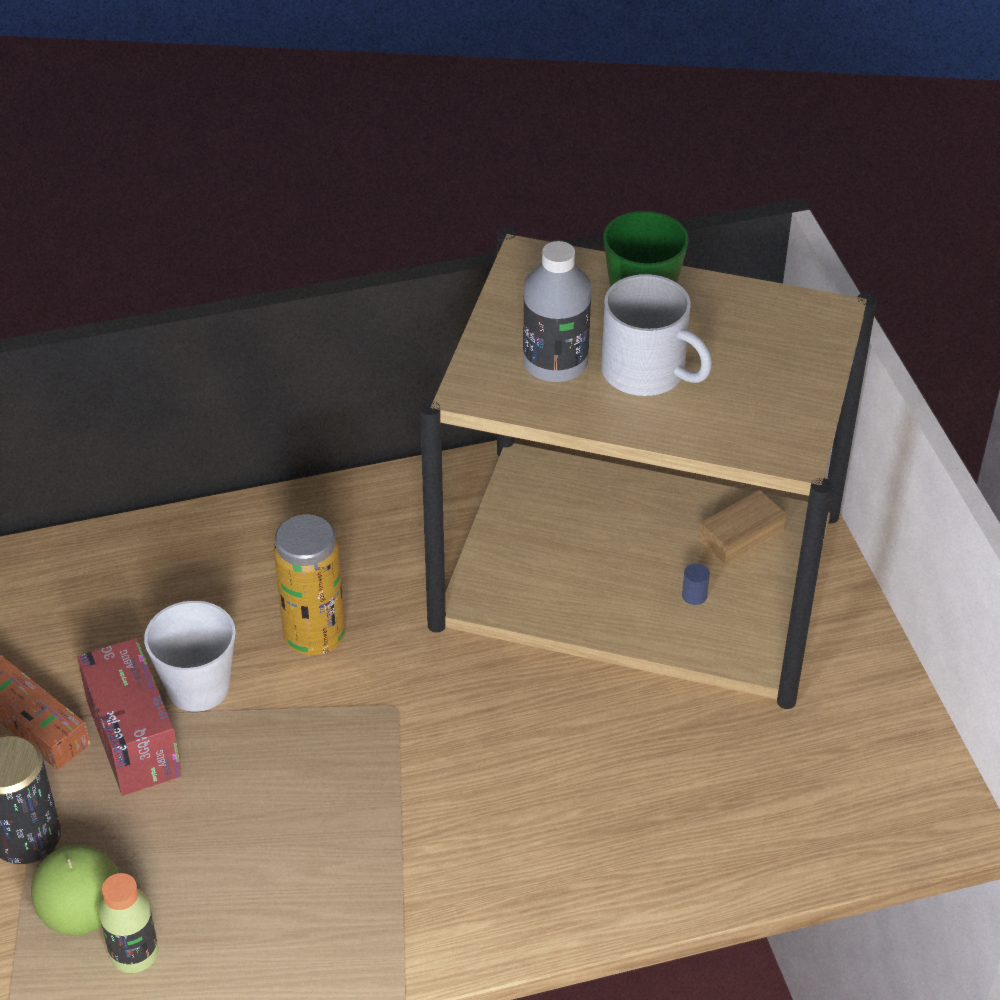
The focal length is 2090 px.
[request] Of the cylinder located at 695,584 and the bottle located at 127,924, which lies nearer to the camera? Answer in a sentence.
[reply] Comparing the cylinder located at 695,584 with the bottle located at 127,924, the nearer to the camera is the bottle.
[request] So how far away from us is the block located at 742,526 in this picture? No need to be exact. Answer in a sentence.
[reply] Relative to the camera, the block located at 742,526 sits at a depth of 7 feet.
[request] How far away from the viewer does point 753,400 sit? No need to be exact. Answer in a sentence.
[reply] From the viewpoint of this photo, point 753,400 is 6 feet away.
